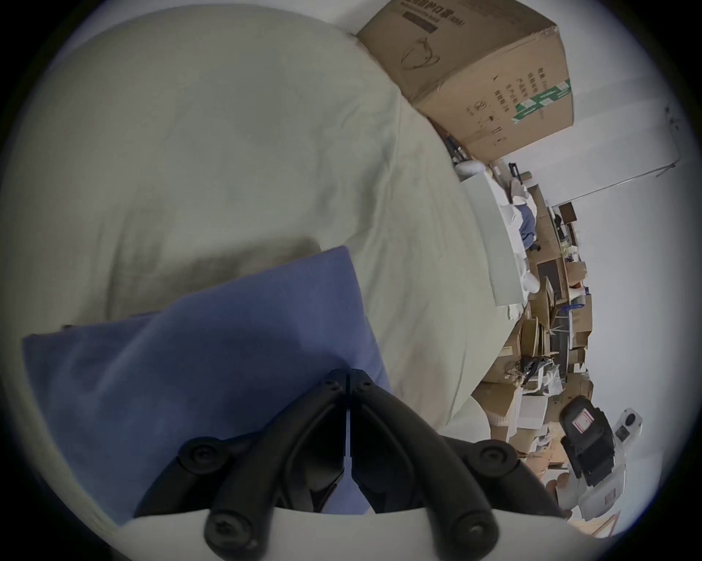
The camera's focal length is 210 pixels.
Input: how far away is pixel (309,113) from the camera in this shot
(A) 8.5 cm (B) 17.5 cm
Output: (B)
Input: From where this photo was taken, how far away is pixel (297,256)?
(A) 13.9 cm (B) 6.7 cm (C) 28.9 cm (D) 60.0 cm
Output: (A)
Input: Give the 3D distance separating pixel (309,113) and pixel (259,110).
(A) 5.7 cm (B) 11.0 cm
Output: (A)
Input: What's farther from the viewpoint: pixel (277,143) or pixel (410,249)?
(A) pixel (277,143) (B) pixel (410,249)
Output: (B)
